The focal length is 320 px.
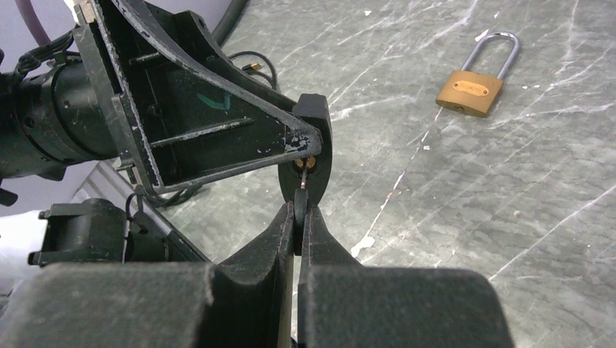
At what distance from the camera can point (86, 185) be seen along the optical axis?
0.603 m

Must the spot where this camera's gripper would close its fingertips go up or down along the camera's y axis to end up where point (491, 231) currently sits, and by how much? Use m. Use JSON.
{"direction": "down", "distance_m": 0.038}

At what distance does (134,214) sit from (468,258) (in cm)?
47.7

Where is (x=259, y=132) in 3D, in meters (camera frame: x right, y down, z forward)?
(-0.027, -0.020, 0.157)

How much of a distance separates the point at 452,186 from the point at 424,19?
0.252 m

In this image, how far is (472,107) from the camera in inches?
13.38

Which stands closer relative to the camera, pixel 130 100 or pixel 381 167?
pixel 130 100

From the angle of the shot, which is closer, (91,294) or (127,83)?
(91,294)

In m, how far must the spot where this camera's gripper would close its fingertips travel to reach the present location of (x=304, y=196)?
0.007

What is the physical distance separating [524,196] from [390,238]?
13.3cm

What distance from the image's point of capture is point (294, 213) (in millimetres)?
130

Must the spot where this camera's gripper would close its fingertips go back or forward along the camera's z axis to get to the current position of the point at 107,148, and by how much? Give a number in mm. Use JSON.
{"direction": "forward", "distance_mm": 31}

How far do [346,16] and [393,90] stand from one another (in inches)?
7.09

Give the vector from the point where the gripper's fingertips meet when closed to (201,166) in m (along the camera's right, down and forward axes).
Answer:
(-0.052, -0.022, 0.012)

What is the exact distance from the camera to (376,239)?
33.8 centimetres

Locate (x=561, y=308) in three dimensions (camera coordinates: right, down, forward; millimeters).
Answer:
(202, 111, 255)

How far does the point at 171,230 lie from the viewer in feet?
1.532

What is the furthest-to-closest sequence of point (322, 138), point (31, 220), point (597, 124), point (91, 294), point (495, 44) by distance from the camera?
point (495, 44) > point (31, 220) > point (597, 124) > point (322, 138) > point (91, 294)

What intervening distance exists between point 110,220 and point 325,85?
12.73 inches

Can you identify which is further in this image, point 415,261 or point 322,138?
point 415,261

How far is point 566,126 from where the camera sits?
308 millimetres

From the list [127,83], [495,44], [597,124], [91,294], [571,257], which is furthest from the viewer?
[495,44]

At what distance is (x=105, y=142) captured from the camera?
17.7 cm

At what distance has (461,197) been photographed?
0.321 m

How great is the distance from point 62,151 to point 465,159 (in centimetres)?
34.3

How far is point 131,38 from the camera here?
14.5 cm

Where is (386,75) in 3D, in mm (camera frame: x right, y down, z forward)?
(97, -130, 422)
